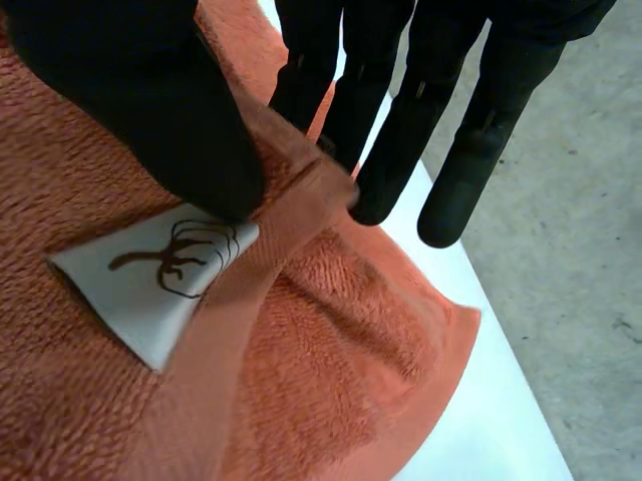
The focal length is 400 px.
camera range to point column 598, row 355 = 40 cm.
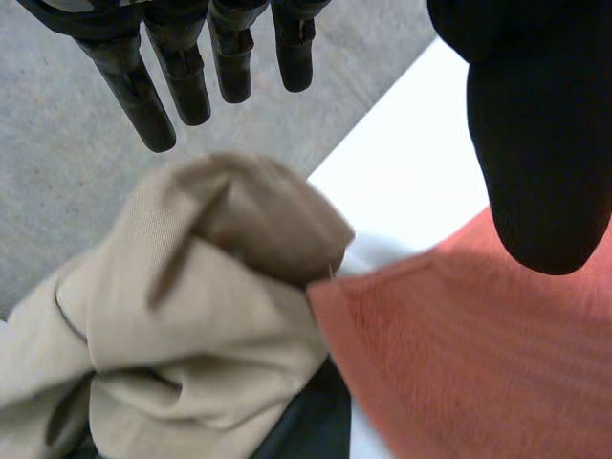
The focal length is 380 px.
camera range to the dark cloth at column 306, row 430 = 18 cm.
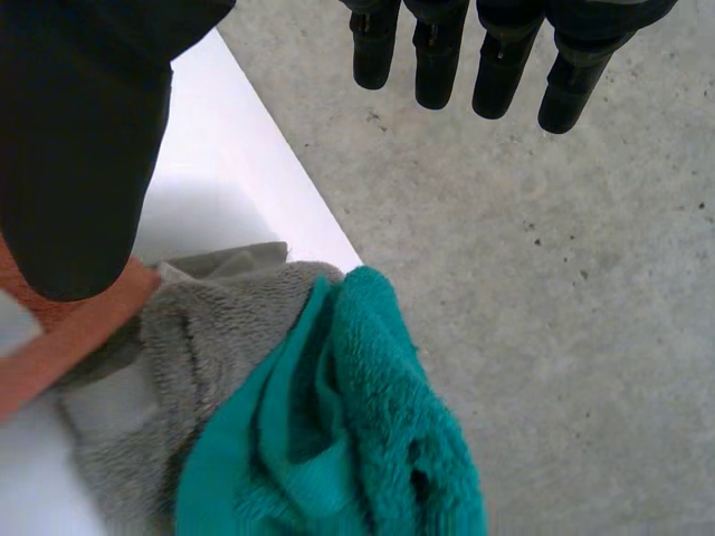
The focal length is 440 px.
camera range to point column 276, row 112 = 53 cm.
